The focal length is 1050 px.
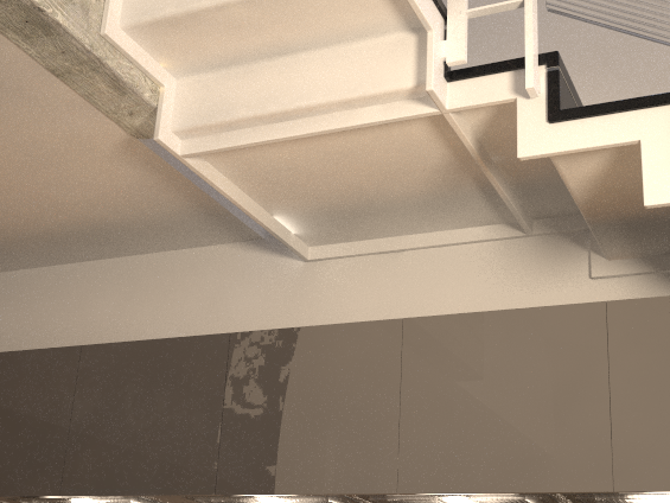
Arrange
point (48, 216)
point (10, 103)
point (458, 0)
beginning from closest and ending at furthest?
point (458, 0) < point (10, 103) < point (48, 216)

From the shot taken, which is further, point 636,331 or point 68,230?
point 68,230

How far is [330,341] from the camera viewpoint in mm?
3256

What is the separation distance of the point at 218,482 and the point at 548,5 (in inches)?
67.2

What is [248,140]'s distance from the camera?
9.79 ft

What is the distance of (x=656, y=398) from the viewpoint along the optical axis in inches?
110

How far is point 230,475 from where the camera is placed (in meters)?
3.23

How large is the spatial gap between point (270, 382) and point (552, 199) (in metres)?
1.06

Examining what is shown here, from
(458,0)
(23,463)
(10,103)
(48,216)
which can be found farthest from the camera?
(48,216)

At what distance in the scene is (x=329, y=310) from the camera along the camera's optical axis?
372 cm

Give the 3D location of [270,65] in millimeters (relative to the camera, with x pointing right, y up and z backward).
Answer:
(-181, 524, -2970)

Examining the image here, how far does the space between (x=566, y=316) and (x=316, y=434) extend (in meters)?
0.82

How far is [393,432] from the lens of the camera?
3059 mm

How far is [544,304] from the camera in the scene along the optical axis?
3.39 m

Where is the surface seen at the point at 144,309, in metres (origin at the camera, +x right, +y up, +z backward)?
(-0.74, -0.22, -4.07)

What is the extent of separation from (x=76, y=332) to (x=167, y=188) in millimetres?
931

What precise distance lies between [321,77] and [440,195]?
670 millimetres

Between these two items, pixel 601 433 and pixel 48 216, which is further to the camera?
pixel 48 216

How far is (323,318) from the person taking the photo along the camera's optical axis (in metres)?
3.72

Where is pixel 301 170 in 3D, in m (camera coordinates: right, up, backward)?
(-0.10, 0.25, -3.23)

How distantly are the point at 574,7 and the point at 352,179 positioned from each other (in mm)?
925

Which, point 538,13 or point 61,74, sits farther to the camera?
point 538,13

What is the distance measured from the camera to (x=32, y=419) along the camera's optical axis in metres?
3.64
